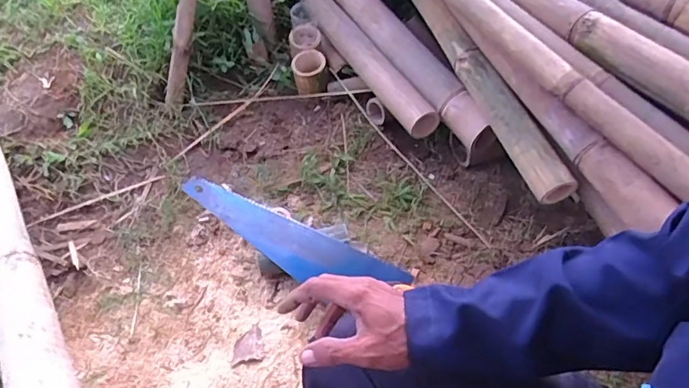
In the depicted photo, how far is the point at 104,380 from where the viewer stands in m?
0.76

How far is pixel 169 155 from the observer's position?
1.06 m

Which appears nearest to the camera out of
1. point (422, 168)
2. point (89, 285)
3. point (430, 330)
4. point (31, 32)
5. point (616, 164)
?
point (430, 330)

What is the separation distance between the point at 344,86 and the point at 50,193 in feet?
2.18

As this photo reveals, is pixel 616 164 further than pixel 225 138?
No

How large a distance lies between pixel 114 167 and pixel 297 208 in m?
0.43

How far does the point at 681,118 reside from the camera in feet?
2.10

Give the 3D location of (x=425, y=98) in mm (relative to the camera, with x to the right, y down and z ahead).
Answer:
(166, -195, 951)

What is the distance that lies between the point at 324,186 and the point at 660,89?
0.59 m

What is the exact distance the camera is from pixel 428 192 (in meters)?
0.96

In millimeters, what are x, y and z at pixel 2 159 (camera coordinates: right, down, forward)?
(-695, -71, 958)

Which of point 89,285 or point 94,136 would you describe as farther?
point 94,136

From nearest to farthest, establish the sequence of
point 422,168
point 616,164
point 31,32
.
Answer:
point 616,164
point 422,168
point 31,32

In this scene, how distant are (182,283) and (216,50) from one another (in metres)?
0.59

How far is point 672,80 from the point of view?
0.65 m

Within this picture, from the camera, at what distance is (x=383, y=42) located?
102.4 centimetres

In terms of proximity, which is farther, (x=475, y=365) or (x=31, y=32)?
(x=31, y=32)

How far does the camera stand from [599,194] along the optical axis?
2.305 feet

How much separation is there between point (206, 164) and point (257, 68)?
29.9cm

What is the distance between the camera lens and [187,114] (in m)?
1.09

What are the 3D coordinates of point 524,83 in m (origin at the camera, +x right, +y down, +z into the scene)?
(0.291, -0.179, 0.752)

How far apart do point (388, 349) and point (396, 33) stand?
2.579 ft

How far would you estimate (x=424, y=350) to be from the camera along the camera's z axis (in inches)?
15.80
